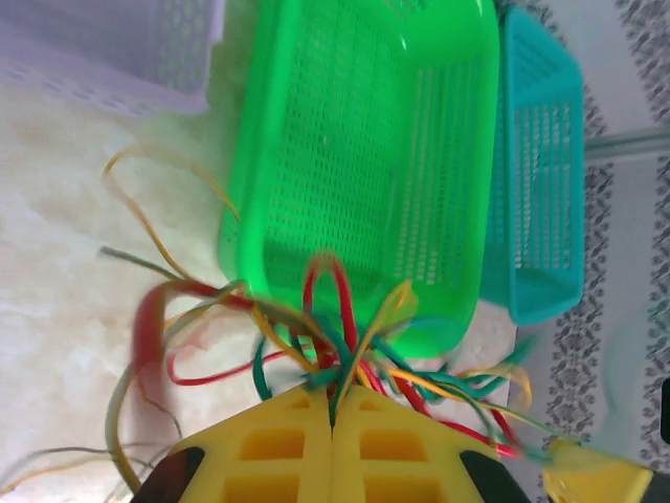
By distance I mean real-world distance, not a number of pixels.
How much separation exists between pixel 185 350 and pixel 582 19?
60.5 cm

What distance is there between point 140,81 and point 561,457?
0.919ft

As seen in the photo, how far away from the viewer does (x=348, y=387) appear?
8.7 cm

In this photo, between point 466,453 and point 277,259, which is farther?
point 277,259

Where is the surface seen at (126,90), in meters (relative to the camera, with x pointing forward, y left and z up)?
(0.192, 0.095, 0.077)

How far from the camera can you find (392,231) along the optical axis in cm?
44.4

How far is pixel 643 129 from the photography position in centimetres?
69.5

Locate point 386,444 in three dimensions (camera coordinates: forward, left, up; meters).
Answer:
(0.072, -0.010, -0.034)

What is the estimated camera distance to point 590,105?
0.668m

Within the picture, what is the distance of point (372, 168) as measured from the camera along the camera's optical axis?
16.95 inches

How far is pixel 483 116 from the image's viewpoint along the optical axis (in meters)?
0.416

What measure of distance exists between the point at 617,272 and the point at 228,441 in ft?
2.644

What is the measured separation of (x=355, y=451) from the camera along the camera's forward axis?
64 mm

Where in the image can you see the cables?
(335,351)

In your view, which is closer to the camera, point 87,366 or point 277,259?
point 87,366

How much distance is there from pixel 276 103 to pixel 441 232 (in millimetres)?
240

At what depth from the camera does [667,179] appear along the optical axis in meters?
0.678

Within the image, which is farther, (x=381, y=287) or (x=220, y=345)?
(x=381, y=287)
